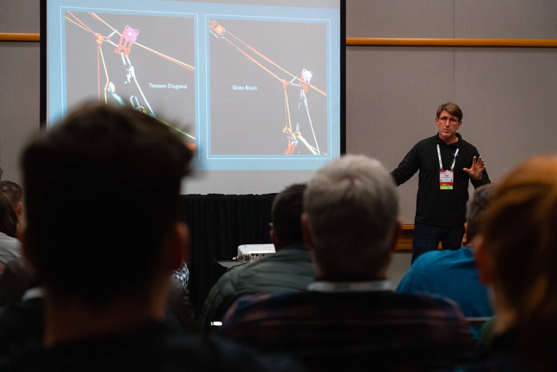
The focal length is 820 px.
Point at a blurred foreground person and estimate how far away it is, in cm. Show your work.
Pixel: (456, 266)
Edges: (445, 296), (483, 184)
Size in pixels = √((483 − 445)² + (296 − 184)²) = 118 px
Real size ≈ 51.6 cm
Depth = focal length × real size ÷ size in pixels = 820 × 51.6 ÷ 118 = 358.6 cm
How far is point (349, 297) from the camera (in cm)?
301.9
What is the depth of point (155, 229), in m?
2.682
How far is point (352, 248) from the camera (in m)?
3.056
